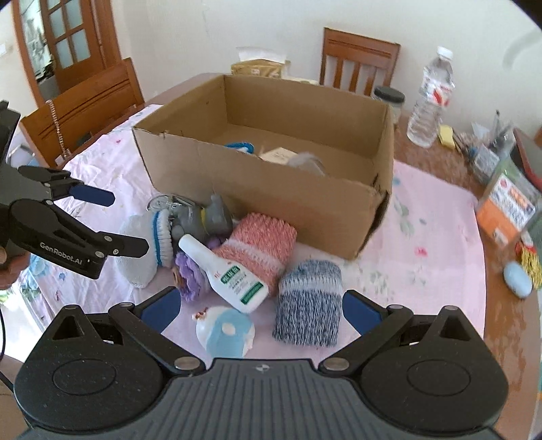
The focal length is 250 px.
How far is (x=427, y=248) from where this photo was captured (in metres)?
0.268

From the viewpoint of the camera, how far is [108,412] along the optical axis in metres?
0.033

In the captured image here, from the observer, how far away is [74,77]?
150.4cm

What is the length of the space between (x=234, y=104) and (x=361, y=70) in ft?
3.222

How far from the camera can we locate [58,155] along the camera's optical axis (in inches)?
19.08

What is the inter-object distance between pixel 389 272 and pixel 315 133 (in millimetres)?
257

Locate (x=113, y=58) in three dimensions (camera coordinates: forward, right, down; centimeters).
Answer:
(140.5, -120.4, -140.9)

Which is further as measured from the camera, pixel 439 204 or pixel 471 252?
pixel 439 204

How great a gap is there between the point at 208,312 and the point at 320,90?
1.108 feet

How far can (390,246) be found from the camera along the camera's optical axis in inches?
10.71

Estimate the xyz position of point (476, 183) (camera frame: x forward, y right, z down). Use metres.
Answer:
(0.361, 0.429, -0.098)

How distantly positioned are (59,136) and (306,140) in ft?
2.038

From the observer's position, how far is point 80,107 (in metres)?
0.500

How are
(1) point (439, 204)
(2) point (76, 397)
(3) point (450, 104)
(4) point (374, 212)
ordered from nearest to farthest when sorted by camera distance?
(2) point (76, 397)
(4) point (374, 212)
(1) point (439, 204)
(3) point (450, 104)

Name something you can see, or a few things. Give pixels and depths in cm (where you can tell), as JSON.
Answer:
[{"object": "grey toy", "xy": [207, 217], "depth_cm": 25.7}, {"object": "white bottle", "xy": [227, 271], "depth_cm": 20.8}, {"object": "open cardboard box", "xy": [271, 190], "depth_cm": 23.0}, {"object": "blue band", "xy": [157, 239]}, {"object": "grey knit roll", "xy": [308, 305], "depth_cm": 19.8}, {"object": "dark-lidded jar", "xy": [390, 100]}]

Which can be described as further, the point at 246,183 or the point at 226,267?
the point at 246,183

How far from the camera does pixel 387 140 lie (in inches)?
9.91

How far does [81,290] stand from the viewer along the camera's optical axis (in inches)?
9.40
